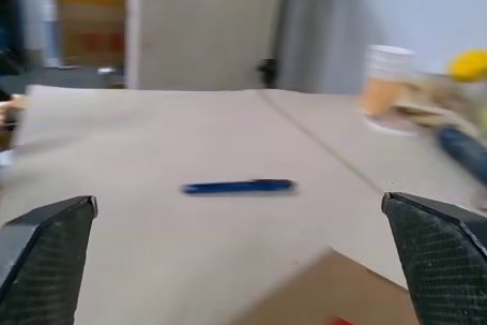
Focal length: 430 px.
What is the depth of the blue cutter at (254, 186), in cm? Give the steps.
Actual size ≈ 12.2 cm
Edges: (181, 189), (295, 185)
Apparent size = √((295 - 181)² + (189 - 185)²) = 114 px
Depth = focal length × actual size / apparent size = 430 × 12.2 / 114 = 46.0 cm
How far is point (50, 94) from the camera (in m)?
0.65
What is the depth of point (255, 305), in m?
0.22
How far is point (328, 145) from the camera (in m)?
0.58
